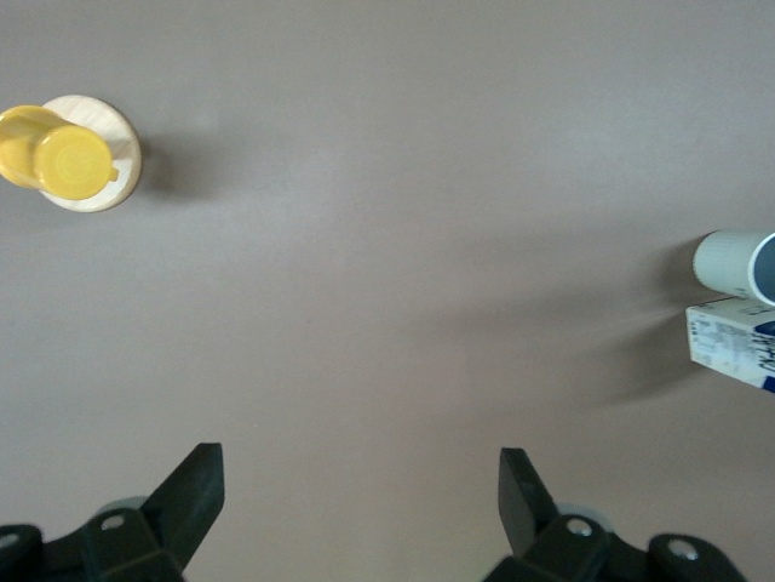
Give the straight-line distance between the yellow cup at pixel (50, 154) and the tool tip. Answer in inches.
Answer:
roughly 15.9 inches
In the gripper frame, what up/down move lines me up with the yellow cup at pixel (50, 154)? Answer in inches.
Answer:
6.3 inches up
